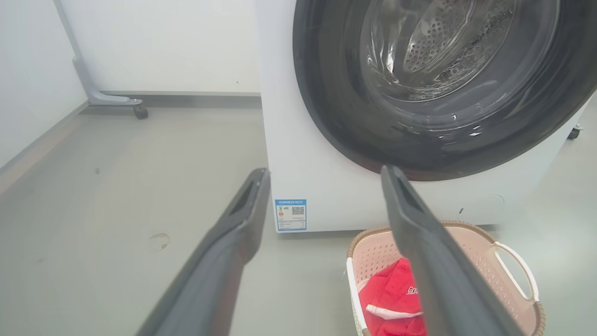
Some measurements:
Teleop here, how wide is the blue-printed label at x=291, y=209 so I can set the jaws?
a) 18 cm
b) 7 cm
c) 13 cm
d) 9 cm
b
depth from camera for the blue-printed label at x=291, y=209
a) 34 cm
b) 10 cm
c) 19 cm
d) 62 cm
d
